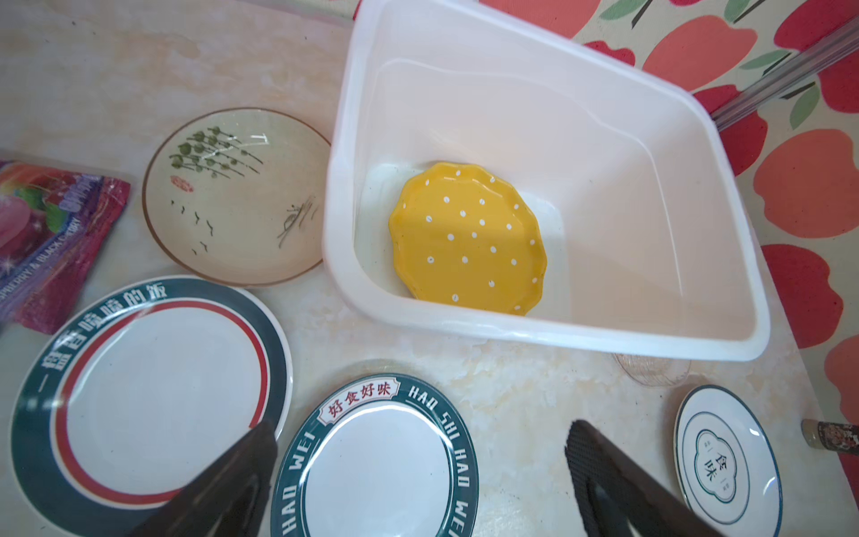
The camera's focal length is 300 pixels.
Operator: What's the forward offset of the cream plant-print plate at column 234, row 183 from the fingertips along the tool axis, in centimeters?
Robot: 24.7 cm
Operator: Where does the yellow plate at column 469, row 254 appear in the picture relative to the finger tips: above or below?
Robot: above
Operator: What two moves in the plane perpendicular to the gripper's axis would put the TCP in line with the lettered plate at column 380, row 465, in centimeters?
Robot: left: 4.1 cm, then down: 19.7 cm
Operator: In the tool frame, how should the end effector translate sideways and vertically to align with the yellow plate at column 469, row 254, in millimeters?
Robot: right: 53 mm, then down: 60 mm
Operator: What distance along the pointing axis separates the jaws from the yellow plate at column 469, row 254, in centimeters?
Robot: 25.3 cm
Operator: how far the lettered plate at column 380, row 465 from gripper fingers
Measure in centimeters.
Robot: 22.8 cm
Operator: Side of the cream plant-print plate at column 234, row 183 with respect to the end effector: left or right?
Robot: left
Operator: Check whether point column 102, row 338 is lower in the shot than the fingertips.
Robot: no
